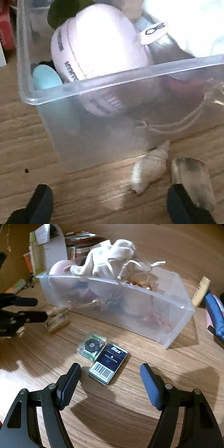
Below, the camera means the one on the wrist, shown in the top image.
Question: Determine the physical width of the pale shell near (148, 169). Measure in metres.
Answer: 0.018 metres wide.

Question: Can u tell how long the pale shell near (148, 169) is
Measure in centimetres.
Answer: I'd put the pale shell near (148, 169) at 3.1 centimetres.

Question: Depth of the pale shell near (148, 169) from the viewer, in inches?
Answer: Its depth is about 5.3 inches.

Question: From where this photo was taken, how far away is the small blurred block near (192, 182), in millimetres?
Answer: Depth: 130 millimetres.

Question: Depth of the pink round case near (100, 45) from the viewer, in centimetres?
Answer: 9.7 centimetres, roughly.

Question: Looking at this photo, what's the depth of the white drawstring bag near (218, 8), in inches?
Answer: 4.2 inches.

